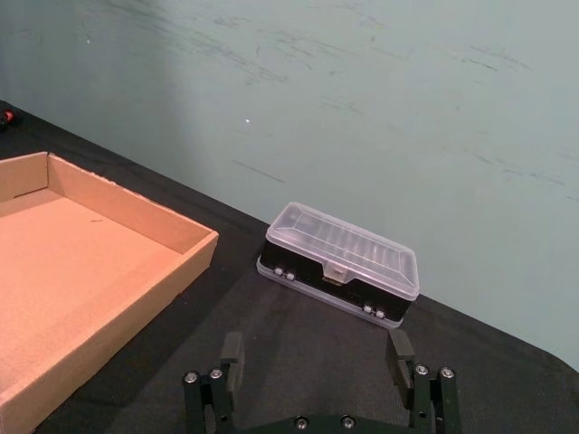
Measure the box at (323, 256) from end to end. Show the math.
Physical size ≈ 15.1 cm
Edges: (266, 233), (417, 296)
Size in the image = √((417 - 266)² + (296 - 233)²) = 164 px
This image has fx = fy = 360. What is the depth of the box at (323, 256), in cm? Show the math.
Depth = focal length · physical size / size in the image = 360 · 15.1 / 164 = 33.1 cm
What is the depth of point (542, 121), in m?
0.538
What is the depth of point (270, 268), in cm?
35.2
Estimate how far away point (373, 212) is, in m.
0.681
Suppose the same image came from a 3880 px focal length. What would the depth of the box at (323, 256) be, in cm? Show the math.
Depth = focal length · physical size / size in the image = 3880 · 15.1 / 164 = 357.2 cm
